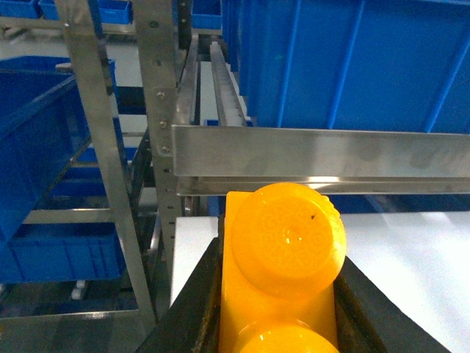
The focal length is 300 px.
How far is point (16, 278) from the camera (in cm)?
85.7
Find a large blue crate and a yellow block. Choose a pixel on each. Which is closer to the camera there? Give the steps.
Large blue crate: at (42, 121), depth ≈ 56.3 cm
Yellow block: at (284, 242), depth ≈ 6.8 cm
Comparison: 6.8 < 56.3
Closer: yellow block
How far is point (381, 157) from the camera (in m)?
0.399
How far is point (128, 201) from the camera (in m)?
0.564
